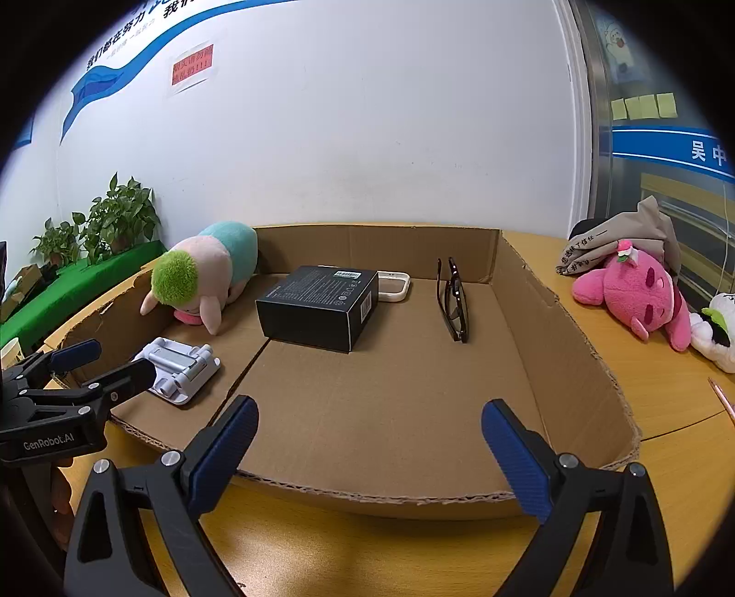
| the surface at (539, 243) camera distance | 67.8 cm |
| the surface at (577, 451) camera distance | 12.4 cm |
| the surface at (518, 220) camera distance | 79.7 cm |
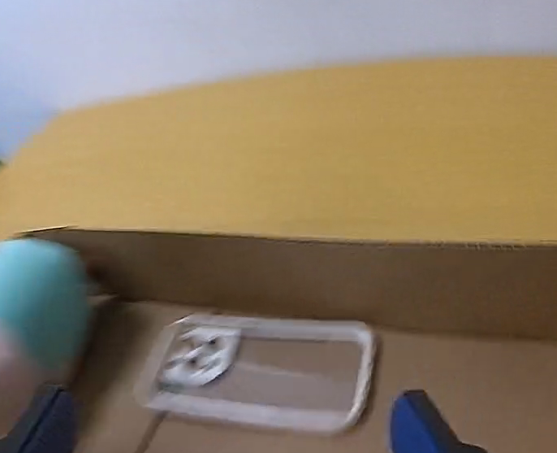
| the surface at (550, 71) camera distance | 55.8 cm |
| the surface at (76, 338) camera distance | 32.6 cm |
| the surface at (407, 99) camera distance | 57.8 cm |
